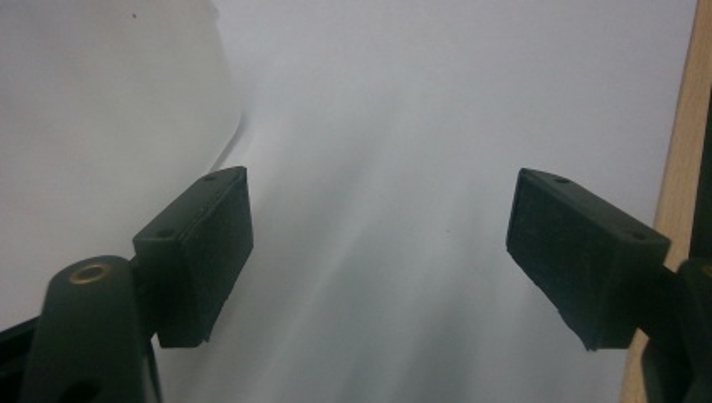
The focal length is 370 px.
For the log: distance between the spot at pixel (267, 20) and the spot at pixel (424, 227)? Use centimeters. No need to be exact. Format: JSON
Answer:
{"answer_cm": 16}
What is the depth value of the spot at pixel (57, 293)? Use centimeters. No need to be exact. Format: JSON
Answer:
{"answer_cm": 6}
the camera and the spot at pixel (373, 146) less than 33 cm apart? Format: JSON
Answer:
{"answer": true}
Which is further off, the spot at pixel (267, 20) or the spot at pixel (205, 254)? Format: JSON
Answer:
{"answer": "spot at pixel (267, 20)"}
Would you say the spot at pixel (304, 140) or the spot at pixel (670, 365) is farther from the camera? Format: JSON
Answer:
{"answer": "spot at pixel (304, 140)"}
What depth does the camera see the spot at pixel (424, 227) at? Use centimeters. No need to be exact. Format: JSON
Answer:
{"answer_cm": 14}
how far is it the spot at pixel (304, 140) to the spot at pixel (57, 293)
Use centimeters. No need to be exact. Format: JSON
Answer:
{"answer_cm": 11}
Length of the straight line joining the spot at pixel (373, 146) and the spot at pixel (670, 365)? Use centimeters. No need to be exact. Format: JSON
Answer:
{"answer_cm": 12}
